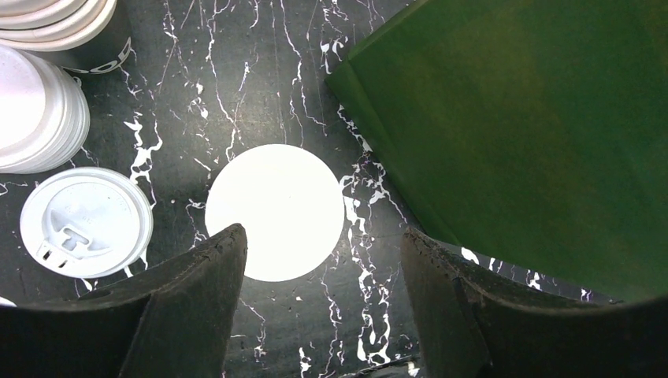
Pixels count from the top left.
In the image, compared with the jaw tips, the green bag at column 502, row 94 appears higher.
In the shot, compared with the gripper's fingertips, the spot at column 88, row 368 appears lower.
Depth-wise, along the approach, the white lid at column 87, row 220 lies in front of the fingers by 7.0 centimetres.
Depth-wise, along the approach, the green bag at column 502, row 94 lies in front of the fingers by 5.9 centimetres.
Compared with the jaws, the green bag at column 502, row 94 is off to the right.
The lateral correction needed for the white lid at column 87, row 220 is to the left.
